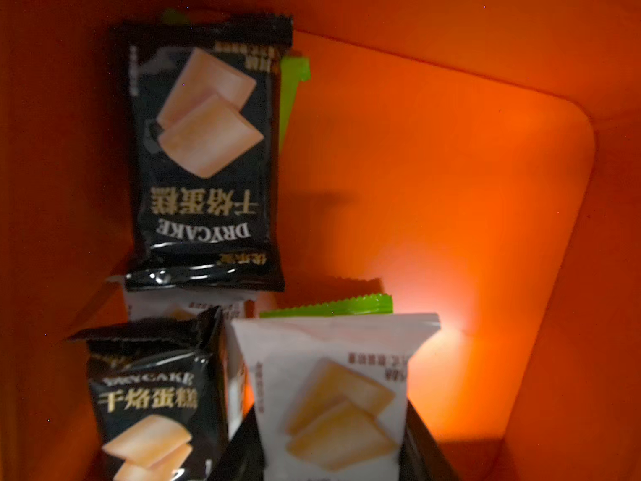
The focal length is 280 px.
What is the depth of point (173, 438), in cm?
10.1
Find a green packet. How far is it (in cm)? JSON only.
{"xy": [375, 303], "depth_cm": 11.5}
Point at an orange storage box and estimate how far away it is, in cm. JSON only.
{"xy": [509, 174], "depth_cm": 12.0}
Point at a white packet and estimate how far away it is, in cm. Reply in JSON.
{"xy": [327, 366], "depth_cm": 6.8}
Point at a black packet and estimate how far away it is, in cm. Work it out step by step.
Pixel: (154, 368)
Endpoints: (96, 419), (223, 397)
Size in the image = √((223 - 96)² + (419 - 397)²) = 129 px
Real size ≈ 4.3 cm
Depth = focal length × real size / size in the image = 280 × 4.3 / 129 = 9.3 cm
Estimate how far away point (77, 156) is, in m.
0.082
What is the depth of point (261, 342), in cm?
6.9
